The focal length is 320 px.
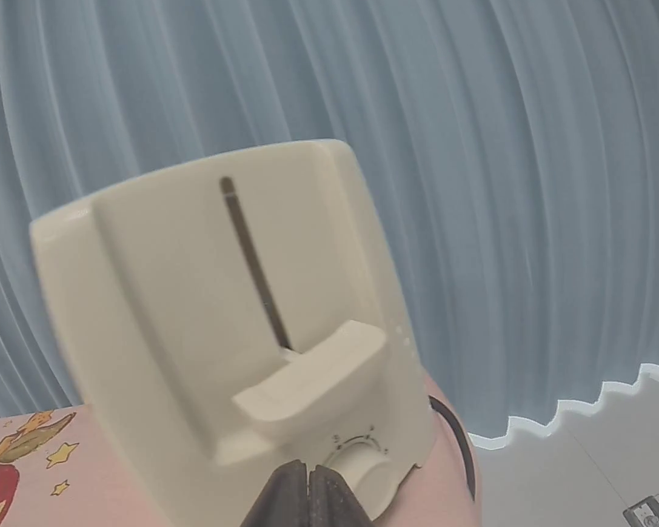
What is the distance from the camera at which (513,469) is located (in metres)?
0.781

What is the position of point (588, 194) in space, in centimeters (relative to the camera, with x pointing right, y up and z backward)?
(69.8, 20.5, -71.8)

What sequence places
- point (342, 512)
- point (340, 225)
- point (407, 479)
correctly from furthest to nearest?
1. point (407, 479)
2. point (340, 225)
3. point (342, 512)

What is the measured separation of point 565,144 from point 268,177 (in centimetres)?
91.9

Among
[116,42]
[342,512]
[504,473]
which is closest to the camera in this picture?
[342,512]

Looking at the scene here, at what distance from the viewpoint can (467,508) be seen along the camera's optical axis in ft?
0.354

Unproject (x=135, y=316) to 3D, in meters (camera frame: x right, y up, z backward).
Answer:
(-0.048, -0.012, -0.068)

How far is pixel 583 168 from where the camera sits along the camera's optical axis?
0.705 metres

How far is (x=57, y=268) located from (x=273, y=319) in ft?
0.201

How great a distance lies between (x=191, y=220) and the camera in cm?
8.1

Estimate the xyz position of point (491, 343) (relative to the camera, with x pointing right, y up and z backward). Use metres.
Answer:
(0.473, -0.221, -0.840)

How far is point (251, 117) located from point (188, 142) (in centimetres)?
16.4

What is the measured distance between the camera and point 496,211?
2.488 ft

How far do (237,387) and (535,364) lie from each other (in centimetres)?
107.2

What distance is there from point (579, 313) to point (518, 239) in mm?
318

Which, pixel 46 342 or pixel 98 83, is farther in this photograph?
pixel 46 342

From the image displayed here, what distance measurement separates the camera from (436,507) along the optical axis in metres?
0.112

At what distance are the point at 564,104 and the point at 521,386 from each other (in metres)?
0.849

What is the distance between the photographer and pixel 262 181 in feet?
0.314

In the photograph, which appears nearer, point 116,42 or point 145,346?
point 145,346

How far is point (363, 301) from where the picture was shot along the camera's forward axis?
114mm

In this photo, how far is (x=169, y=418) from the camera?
70 mm

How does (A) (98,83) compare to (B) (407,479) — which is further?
(A) (98,83)
